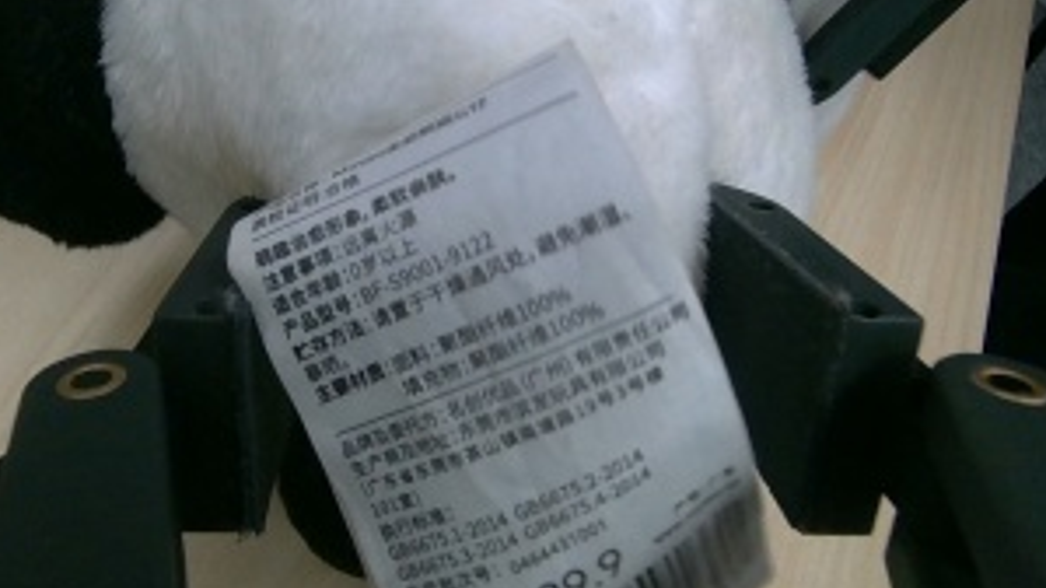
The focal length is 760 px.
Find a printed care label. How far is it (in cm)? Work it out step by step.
Pixel: (463, 281)
Opposite edges: (329, 468), (699, 301)
Size in pixels = sqrt((699 - 329)^2 + (468 - 301)^2) = 406 px
Real size: about 3.8 cm
Depth = focal length * real size / size in pixels = 760 * 3.8 / 406 = 7.1 cm
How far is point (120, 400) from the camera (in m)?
0.064
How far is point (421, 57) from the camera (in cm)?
9.5
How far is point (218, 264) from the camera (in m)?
0.079
